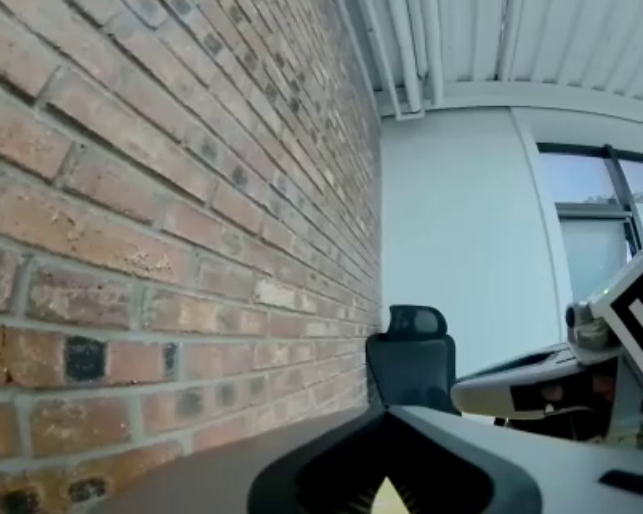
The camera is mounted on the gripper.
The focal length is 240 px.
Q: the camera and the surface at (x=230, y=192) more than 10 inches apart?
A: yes
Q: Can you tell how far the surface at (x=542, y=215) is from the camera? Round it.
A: Approximately 1.12 metres.
